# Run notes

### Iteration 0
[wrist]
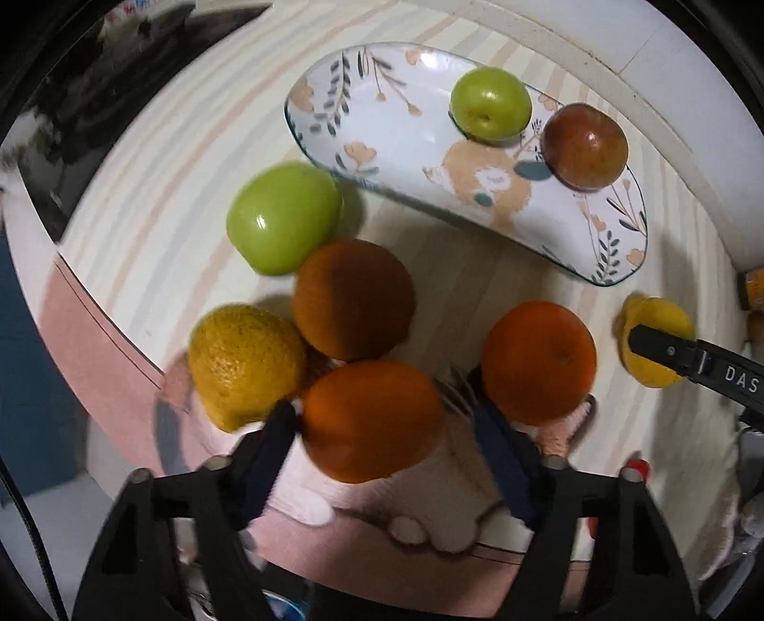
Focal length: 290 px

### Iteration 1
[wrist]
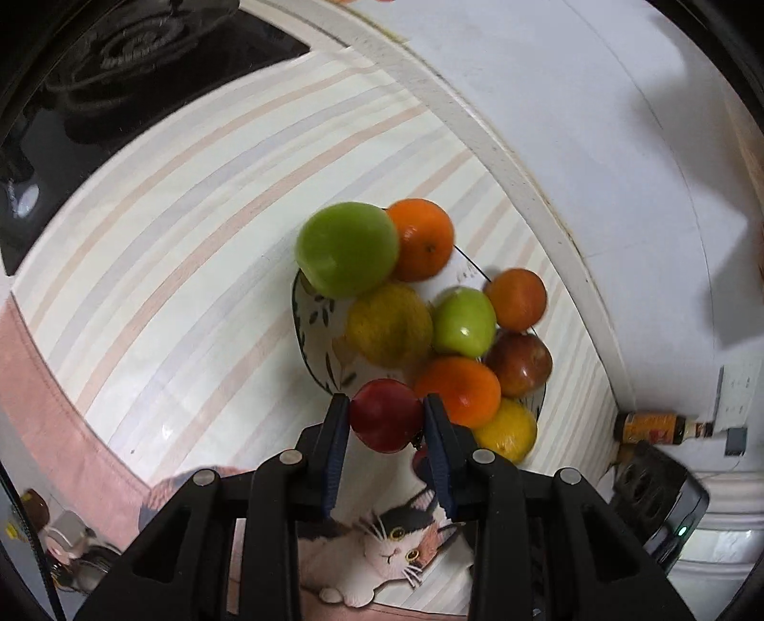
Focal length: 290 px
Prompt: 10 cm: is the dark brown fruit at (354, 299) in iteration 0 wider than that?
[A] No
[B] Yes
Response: A

